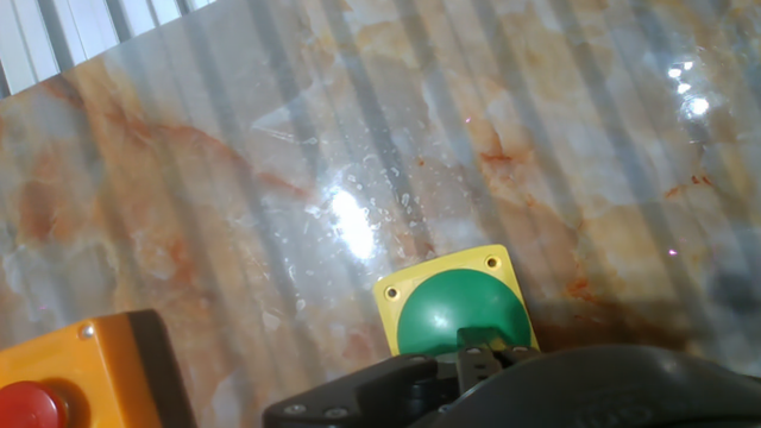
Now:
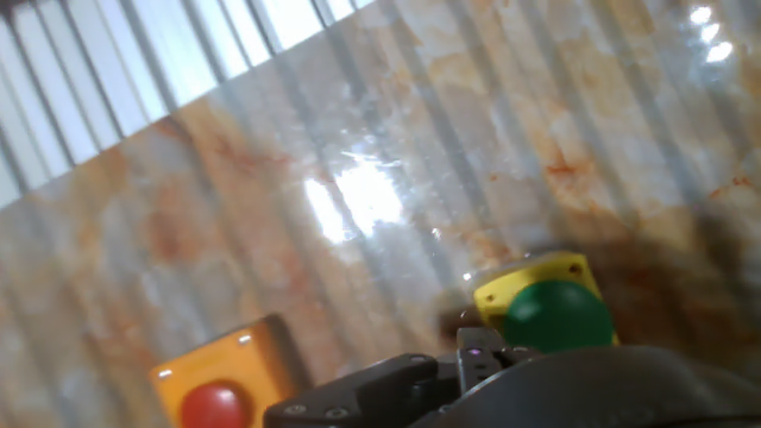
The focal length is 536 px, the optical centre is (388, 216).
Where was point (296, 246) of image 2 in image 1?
[187, 230]
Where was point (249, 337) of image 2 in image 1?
[94, 328]
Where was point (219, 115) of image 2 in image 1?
[115, 77]
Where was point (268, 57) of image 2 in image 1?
[177, 15]
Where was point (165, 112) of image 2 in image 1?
[57, 70]
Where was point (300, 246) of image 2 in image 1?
[191, 230]
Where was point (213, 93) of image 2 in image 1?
[112, 52]
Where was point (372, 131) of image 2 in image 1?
[288, 103]
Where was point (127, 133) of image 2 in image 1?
[12, 92]
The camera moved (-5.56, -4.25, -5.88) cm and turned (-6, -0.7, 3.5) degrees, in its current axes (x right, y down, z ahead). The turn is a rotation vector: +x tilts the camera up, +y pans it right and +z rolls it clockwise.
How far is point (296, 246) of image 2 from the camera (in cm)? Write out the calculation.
In image 1: (187, 230)
Lens distortion: small
With the camera's turn undone = (187, 230) rotated by (6, 0.7, -3.5) degrees = (194, 186)
Parallax in x = 194 − 296 = -102 px
Pixels from centre = 194 − 388 = -194 px
Depth = (focal length × move right − pixels from centre × move ahead) / parallax = (536 × (-5.56) − (-194) × (-5.88)) / (-102) = (-2980.16 − 1140.72) / (-102) = -4120.88 / (-102) = 40.4 cm
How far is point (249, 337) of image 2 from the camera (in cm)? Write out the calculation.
In image 1: (94, 328)
Lens distortion: small
With the camera's turn undone = (94, 328) rotated by (6, 0.7, -3.5) degrees = (113, 287)
Parallax in x = 113 − 249 = -136 px
Pixels from centre = 113 − 388 = -275 px
Depth = (focal length × move right − pixels from centre × move ahead) / parallax = (536 × (-5.56) − (-275) × (-5.88)) / (-136) = (-2980.16 − 1617) / (-136) = -4597.16 / (-136) = 33.8 cm
